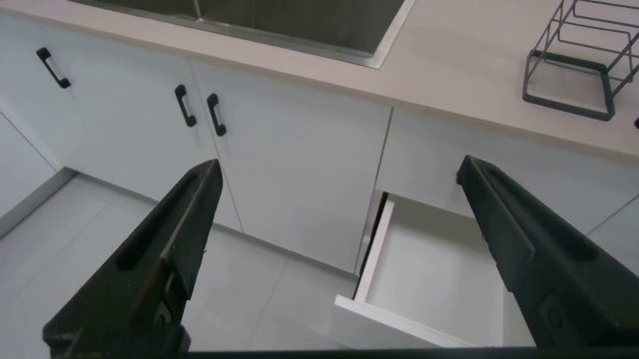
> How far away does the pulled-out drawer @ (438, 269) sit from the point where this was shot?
0.769 metres.
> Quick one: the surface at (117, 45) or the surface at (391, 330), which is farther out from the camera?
The surface at (117, 45).
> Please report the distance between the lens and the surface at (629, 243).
0.550 metres.
